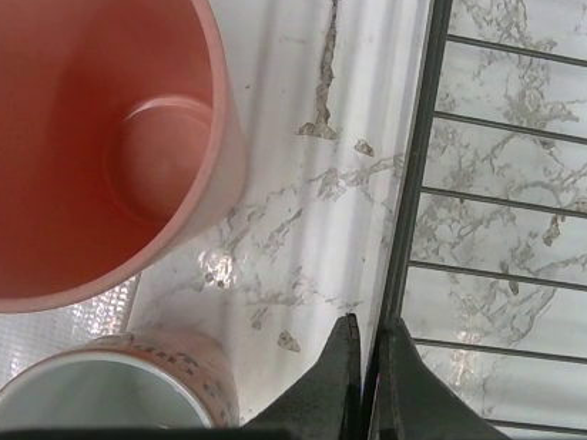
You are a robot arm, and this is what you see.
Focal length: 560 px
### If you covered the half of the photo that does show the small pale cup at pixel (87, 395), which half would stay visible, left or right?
Right.

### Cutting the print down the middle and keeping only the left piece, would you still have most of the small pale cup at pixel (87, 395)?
Yes.

